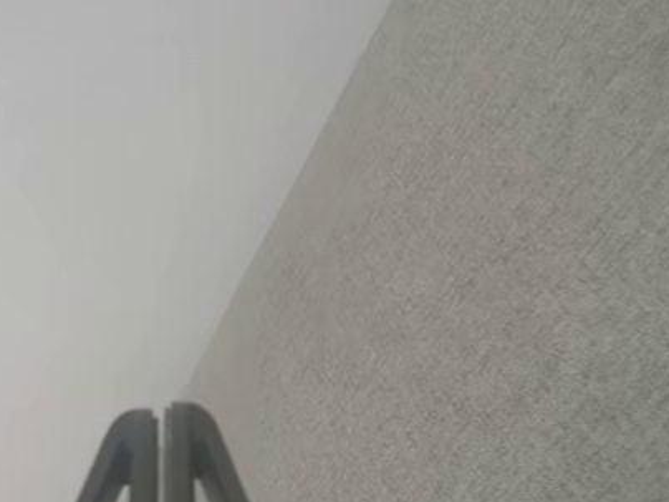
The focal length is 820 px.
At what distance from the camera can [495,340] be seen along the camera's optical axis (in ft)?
0.774

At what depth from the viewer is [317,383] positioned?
31.7cm

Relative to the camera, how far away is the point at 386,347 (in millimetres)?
282

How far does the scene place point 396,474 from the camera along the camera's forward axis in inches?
9.94

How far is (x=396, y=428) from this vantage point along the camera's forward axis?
26.1 centimetres

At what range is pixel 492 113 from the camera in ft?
0.905

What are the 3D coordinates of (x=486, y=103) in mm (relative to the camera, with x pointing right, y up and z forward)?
(46, 47, 282)

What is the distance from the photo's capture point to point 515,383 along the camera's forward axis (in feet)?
0.739

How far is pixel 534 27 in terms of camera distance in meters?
0.275

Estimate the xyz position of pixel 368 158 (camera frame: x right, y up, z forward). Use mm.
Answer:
(12, 37, 347)

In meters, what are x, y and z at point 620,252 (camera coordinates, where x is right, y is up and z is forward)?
(0.065, -0.001, 0.211)

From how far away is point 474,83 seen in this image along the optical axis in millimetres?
292
